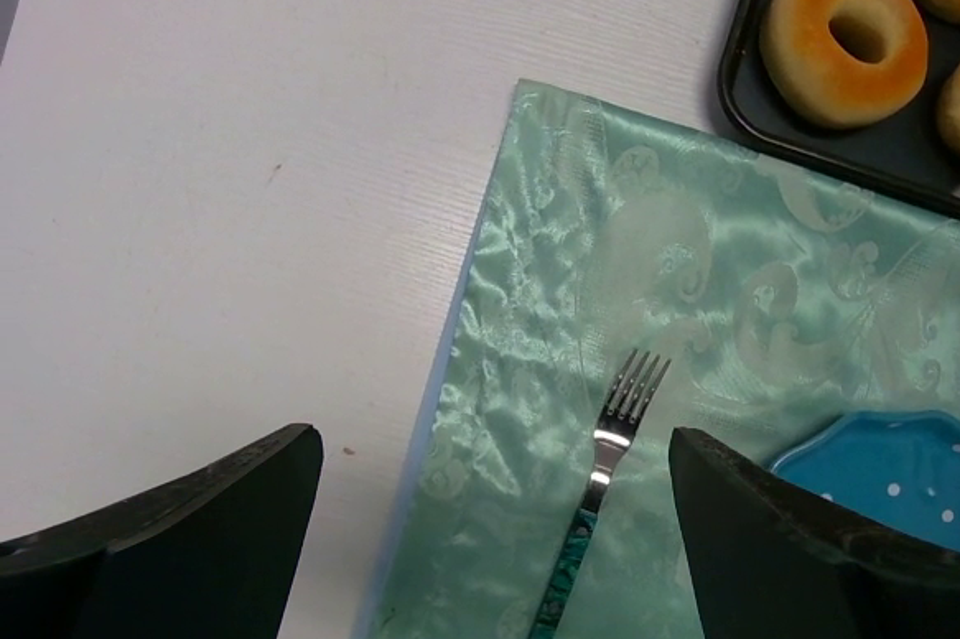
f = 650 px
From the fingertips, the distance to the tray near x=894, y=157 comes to 14.3 inches.
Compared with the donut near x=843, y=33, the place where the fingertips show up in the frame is lower.
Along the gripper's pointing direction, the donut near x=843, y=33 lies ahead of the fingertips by 11.6 inches.
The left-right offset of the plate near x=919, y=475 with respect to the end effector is 9.6 inches to the right.
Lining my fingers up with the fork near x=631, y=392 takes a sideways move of 2.9 inches to the right.
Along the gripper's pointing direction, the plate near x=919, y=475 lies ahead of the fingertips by 4.4 inches.
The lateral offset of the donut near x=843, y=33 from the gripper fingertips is 7.4 inches to the right.
